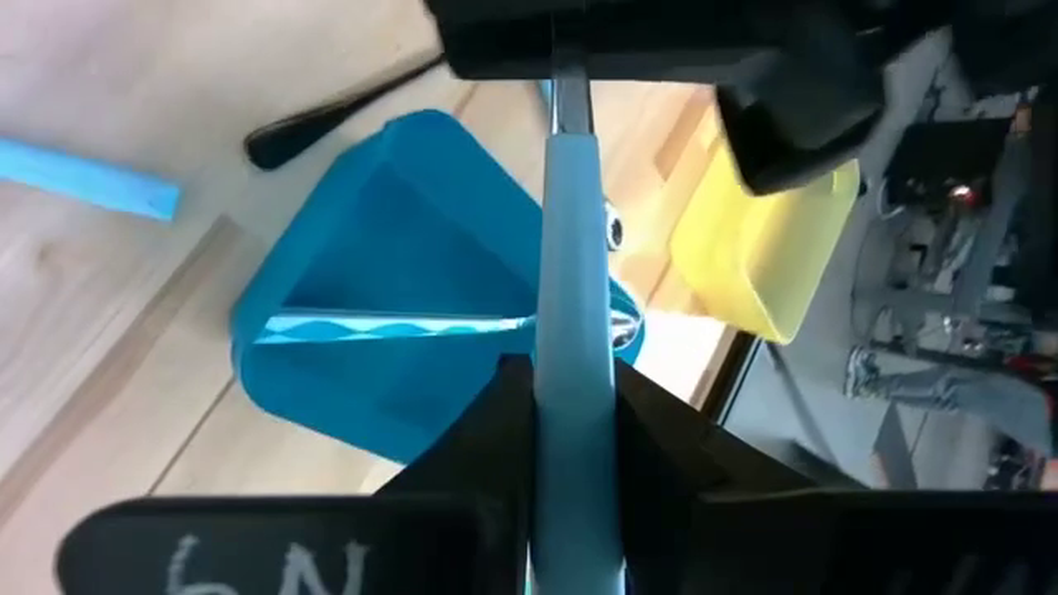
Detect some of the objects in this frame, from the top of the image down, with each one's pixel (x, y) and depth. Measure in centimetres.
1. black utensil: [271, 146], 22.2 cm
2. light blue stick: [100, 184], 18.5 cm
3. blue plastic container: [415, 217], 27.2 cm
4. yellow plastic container: [756, 265], 49.3 cm
5. blue patterned handle utensil: [290, 326], 22.3 cm
6. light blue stick: [576, 544], 7.3 cm

